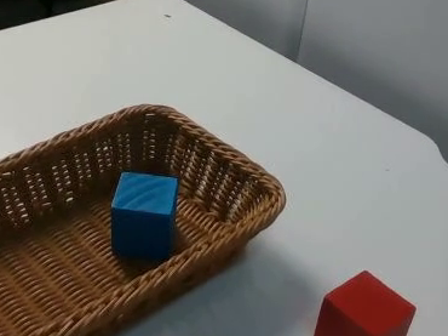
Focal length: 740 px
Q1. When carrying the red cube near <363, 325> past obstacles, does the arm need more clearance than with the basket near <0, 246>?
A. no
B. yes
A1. A

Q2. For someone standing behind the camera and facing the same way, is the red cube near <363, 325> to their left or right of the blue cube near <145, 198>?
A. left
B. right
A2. B

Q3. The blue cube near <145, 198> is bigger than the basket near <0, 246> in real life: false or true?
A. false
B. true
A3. A

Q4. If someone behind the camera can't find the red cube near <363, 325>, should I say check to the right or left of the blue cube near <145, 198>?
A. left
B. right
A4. B

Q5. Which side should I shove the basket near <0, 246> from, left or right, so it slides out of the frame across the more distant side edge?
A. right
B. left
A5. B

